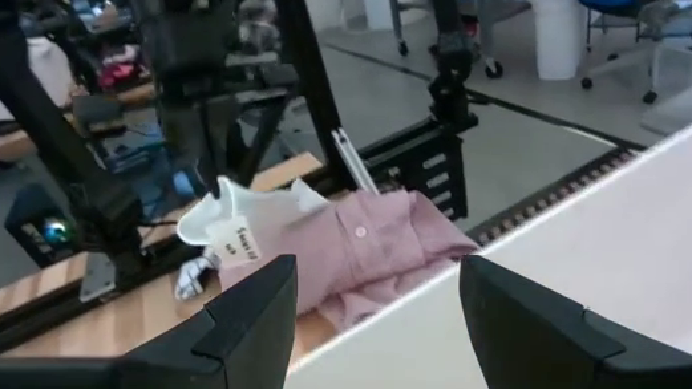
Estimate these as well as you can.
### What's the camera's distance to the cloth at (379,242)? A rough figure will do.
51 centimetres

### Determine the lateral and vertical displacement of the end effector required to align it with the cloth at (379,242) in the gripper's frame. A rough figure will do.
3 centimetres right / 16 centimetres down

